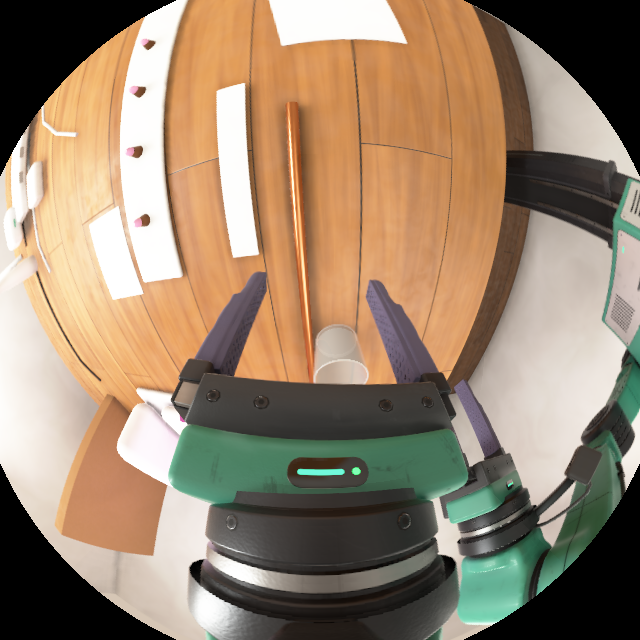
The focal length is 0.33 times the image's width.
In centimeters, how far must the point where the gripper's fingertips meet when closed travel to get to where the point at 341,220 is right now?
14.9

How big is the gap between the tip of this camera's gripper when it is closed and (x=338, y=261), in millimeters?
148

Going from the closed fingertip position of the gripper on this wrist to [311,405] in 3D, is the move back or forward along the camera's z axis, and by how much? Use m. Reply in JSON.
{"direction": "back", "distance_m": 0.109}

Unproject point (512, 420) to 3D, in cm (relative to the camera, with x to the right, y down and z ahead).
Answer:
(151.0, 78.9, 102.9)

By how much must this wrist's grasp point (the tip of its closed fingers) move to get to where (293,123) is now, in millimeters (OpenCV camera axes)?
(-30, -208, 9)

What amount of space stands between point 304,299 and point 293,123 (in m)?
0.25

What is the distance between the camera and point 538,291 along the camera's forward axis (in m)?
0.86

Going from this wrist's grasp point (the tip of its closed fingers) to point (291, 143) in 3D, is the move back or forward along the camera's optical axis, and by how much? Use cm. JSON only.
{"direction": "forward", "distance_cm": 2.5}

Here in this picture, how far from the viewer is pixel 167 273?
28.5 cm

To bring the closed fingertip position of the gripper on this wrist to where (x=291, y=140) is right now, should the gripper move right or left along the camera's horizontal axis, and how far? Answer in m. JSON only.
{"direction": "left", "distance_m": 0.032}

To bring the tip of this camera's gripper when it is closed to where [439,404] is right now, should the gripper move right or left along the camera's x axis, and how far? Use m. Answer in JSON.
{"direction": "right", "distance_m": 0.041}

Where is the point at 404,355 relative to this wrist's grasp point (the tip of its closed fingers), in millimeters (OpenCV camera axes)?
(43, 45, -71)

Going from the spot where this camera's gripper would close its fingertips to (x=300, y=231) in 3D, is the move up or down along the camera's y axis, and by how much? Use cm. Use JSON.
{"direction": "up", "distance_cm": 8.7}

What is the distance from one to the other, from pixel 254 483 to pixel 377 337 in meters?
0.37

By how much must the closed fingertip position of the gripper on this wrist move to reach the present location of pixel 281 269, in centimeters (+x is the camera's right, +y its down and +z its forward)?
(-5.5, -4.7, 13.8)

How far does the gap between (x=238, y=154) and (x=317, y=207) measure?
13.1cm

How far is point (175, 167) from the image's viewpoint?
0.20m

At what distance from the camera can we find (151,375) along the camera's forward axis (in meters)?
0.45

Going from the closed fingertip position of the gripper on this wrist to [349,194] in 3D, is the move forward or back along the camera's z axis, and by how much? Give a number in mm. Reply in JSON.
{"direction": "forward", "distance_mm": 78}

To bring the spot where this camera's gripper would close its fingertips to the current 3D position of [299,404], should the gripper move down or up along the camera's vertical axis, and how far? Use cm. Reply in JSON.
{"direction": "down", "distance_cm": 5.2}
